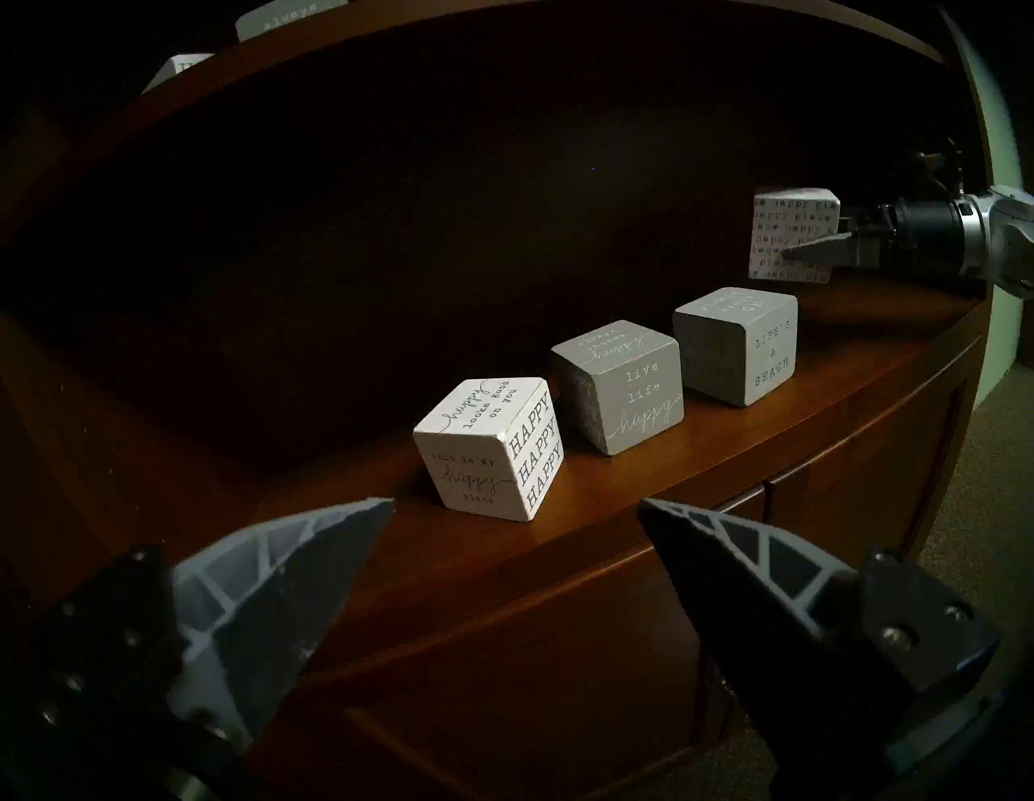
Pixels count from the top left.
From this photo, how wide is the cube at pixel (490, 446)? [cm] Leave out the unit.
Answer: 11.1
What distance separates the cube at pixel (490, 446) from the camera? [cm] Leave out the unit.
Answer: 25.1
